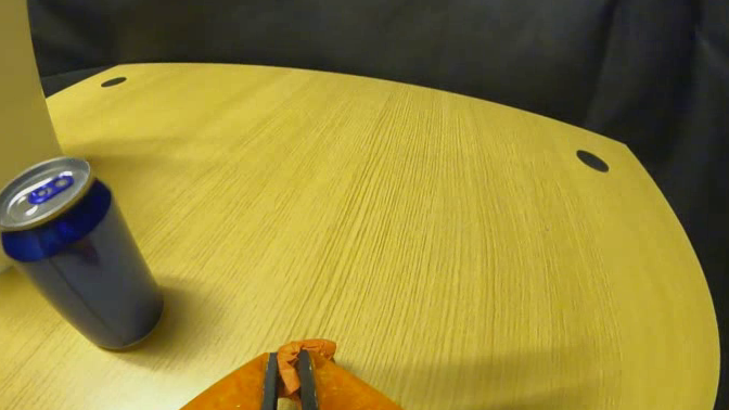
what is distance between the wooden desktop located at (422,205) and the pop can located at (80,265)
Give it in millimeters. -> about 235 millimeters
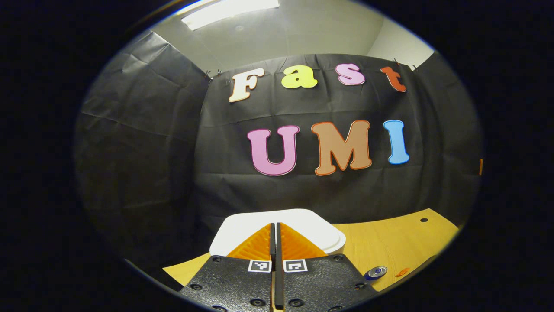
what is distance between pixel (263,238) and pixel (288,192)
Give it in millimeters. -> about 603 millimeters
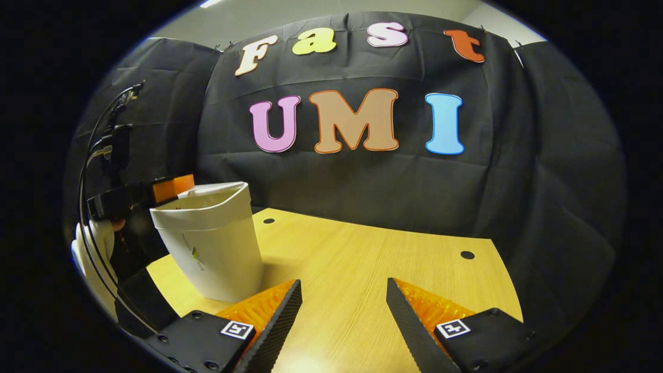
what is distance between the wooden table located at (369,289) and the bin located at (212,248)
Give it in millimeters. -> about 351 millimeters
